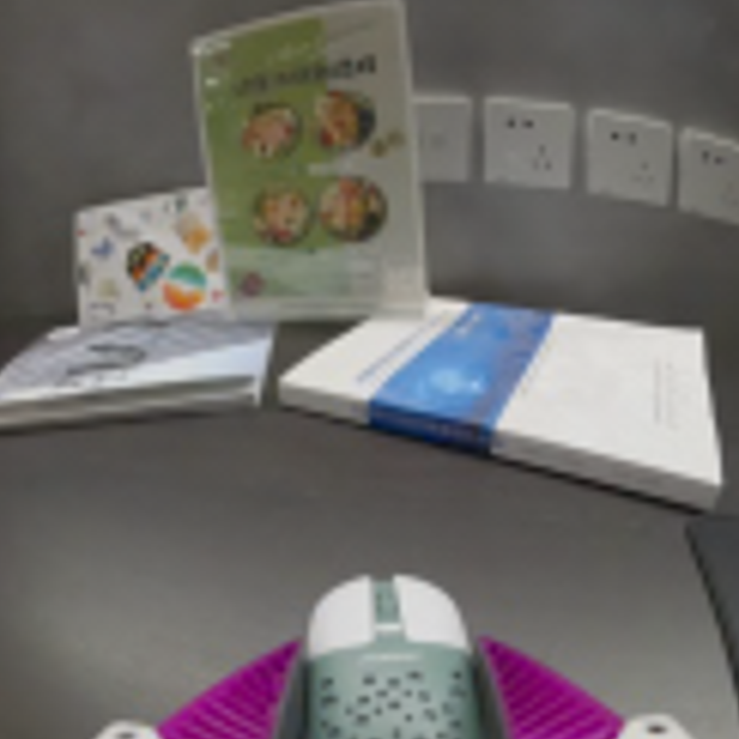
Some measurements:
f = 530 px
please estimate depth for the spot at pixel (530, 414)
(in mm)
319
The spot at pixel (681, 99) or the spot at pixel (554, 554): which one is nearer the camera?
spot at pixel (554, 554)
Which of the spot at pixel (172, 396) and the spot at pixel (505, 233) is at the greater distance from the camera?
spot at pixel (505, 233)
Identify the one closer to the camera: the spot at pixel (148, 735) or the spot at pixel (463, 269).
spot at pixel (148, 735)
